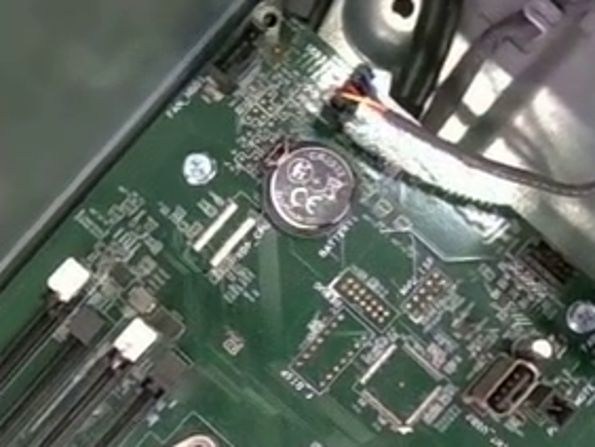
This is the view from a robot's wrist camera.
From where the picture was taken, the spot at pixel (513, 338) is about 21 cm away.
Looking through the camera, the round coin battery at (304, 182) is about 20 cm away.
From the lens, the spot at pixel (72, 1) is about 12 cm away.
Relative to the camera, the spot at pixel (509, 142) sits at a depth of 23 cm.
Judging by eye, the spot at pixel (448, 1) is 23 cm from the camera.
The spot at pixel (87, 41) is at a depth of 14 cm.
